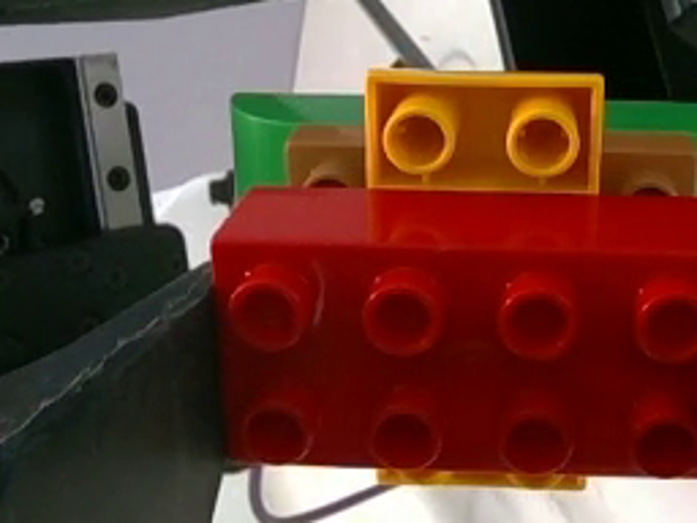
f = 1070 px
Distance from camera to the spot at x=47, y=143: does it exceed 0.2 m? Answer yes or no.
yes
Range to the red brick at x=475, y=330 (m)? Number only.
0.130
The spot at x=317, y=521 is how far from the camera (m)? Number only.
1.013
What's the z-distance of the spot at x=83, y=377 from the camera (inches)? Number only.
4.1
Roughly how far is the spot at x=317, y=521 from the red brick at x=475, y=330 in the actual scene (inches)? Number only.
35.9
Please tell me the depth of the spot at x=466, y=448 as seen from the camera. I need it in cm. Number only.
13.6
